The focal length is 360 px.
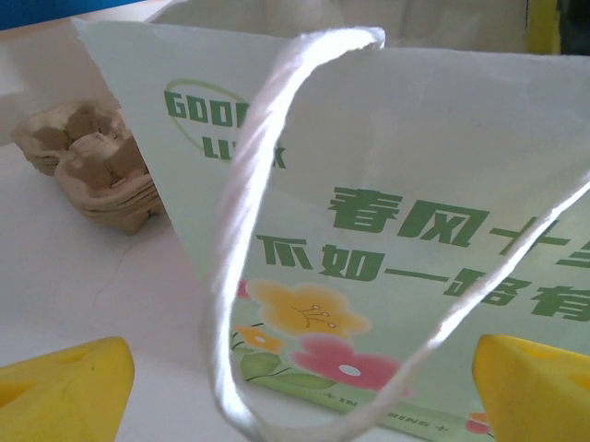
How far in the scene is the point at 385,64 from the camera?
0.07m

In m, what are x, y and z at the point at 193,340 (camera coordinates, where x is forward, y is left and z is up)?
(0.304, 0.086, -0.101)

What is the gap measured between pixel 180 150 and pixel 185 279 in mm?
255

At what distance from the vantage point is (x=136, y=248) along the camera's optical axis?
0.37m

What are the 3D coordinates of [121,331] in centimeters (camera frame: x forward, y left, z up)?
(31.0, 15.0, -9.6)

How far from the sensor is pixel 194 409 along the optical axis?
26.7 cm

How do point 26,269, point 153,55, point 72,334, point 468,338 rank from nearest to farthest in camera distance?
point 153,55 → point 468,338 → point 72,334 → point 26,269

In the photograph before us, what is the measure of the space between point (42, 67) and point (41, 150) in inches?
8.08

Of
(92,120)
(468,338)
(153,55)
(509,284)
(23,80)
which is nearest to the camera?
(153,55)

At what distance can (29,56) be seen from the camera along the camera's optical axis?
19.30 inches

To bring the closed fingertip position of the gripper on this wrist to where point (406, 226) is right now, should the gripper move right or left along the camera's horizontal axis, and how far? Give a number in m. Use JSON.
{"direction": "right", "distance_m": 0.031}

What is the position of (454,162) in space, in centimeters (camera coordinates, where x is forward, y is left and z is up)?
(8.8, -3.9, 1.4)

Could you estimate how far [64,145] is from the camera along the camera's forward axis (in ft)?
1.46

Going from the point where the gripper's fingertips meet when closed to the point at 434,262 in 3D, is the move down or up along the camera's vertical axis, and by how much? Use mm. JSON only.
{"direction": "up", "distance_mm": 21}

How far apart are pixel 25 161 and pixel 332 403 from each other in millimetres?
496

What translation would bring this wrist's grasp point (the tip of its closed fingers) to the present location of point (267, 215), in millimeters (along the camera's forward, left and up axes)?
(29, 11, 36)

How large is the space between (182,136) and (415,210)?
0.07 metres

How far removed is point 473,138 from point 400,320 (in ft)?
0.29

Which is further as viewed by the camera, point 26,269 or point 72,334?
point 26,269

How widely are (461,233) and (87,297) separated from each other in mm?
341

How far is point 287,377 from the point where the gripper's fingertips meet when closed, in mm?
164

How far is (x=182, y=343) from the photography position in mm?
302

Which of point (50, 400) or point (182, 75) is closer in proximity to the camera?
point (50, 400)

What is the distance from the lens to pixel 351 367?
0.20m

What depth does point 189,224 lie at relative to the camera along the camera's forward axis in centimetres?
14.4

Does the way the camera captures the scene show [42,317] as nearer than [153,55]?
No

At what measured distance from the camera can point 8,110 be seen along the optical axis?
1.678ft
